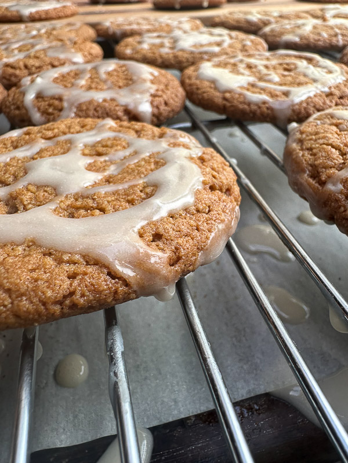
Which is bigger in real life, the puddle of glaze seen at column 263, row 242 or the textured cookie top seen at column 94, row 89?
The textured cookie top
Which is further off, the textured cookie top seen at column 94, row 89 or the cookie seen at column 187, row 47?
The cookie
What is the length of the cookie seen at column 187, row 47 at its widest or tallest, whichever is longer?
About 72 mm
